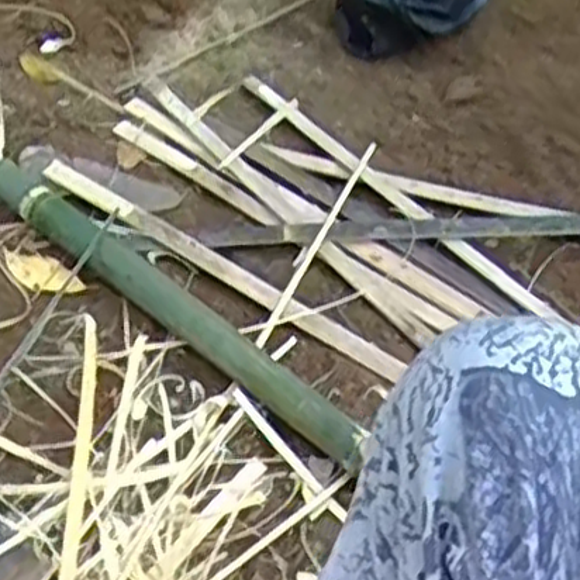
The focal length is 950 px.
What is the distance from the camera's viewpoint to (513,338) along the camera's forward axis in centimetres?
43.6

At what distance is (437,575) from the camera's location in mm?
447

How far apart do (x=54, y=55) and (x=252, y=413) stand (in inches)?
24.77

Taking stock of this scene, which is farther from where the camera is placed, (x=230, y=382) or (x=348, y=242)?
(x=348, y=242)

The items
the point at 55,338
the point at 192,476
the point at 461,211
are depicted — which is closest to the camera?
the point at 192,476

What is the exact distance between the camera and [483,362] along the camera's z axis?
433 millimetres

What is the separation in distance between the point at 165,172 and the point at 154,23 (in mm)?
333

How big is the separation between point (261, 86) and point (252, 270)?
1.057ft

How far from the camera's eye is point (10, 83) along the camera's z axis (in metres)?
1.218

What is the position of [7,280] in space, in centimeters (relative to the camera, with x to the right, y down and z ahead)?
(-29.2, -0.9, 99.7)

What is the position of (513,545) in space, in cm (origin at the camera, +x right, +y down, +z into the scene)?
(10.0, 11.4, 41.7)

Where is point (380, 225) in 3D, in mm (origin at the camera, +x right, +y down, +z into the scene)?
(101, -71, 1055)

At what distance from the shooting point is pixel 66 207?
103.8cm

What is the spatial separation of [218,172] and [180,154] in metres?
0.054

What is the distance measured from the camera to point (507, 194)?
1.126 meters

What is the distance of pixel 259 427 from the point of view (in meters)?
0.887

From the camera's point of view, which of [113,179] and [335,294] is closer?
[335,294]

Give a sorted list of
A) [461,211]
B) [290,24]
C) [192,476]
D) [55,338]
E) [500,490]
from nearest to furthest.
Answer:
[500,490] → [192,476] → [55,338] → [461,211] → [290,24]

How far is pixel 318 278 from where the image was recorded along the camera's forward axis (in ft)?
3.352

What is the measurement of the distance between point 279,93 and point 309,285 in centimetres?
33.5

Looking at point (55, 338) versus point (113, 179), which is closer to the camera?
point (55, 338)

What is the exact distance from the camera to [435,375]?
1.482ft

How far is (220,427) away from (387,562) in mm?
407
